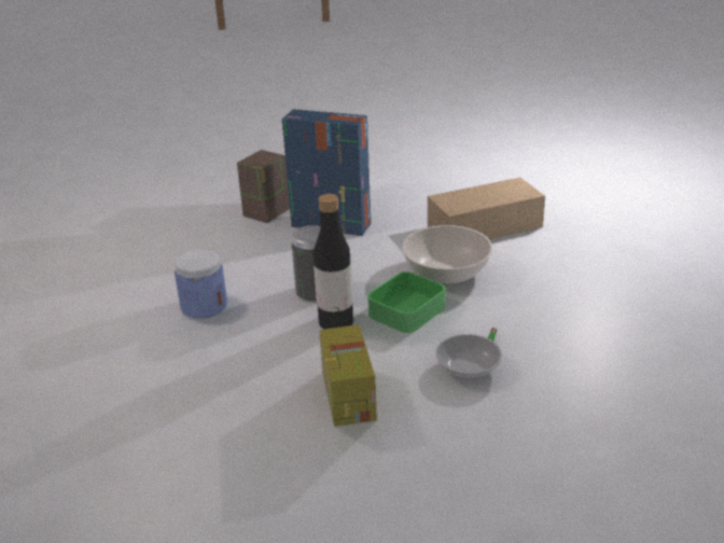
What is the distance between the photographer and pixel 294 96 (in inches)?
95.57

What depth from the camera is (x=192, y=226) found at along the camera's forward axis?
5.760 ft

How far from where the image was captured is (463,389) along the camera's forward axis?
1269 millimetres

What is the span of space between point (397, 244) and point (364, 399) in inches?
20.80

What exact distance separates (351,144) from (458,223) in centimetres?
25.1

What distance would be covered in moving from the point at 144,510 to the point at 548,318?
71.5cm

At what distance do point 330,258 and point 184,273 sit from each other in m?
0.256

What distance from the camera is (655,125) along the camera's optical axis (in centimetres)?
214.4

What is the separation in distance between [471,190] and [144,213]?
69.2 cm

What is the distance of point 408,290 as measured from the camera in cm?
150.8

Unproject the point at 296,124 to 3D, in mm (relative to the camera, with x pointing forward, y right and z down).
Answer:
(1613, -124, -279)

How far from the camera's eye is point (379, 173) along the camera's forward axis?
1948 millimetres

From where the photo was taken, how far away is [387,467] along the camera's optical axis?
3.725ft

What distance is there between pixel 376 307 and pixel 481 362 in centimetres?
20.7

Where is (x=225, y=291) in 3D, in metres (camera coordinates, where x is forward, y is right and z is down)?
(1.474, -0.236, 0.034)

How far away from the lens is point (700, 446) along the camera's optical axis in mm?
1145

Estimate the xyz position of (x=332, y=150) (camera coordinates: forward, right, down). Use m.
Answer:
(1.616, -0.056, -0.231)

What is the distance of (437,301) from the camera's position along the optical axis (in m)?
1.430
